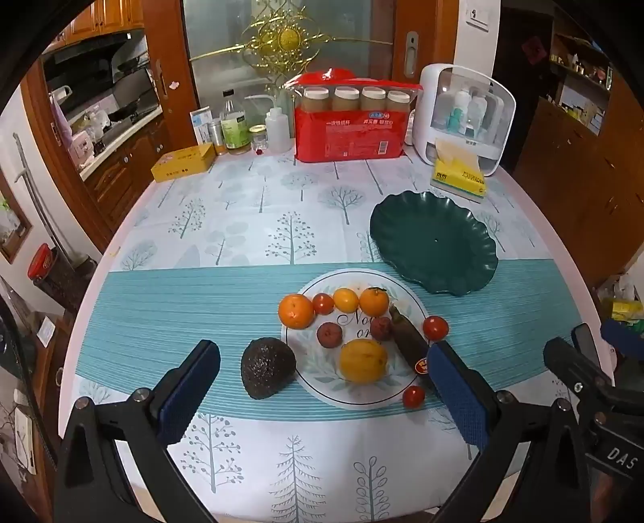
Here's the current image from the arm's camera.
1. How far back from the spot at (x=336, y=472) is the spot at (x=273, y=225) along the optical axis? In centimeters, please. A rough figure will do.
around 23 centimeters
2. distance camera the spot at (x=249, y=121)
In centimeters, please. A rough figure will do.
around 59 centimeters
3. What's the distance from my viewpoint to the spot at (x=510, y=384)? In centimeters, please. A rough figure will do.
around 25 centimeters
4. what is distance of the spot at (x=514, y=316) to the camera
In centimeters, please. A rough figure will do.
around 31 centimeters
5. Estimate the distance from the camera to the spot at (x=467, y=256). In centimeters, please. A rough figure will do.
around 38 centimeters
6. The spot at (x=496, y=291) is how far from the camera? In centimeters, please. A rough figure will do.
around 34 centimeters
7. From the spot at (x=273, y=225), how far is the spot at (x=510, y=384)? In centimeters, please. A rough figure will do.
around 47 centimeters
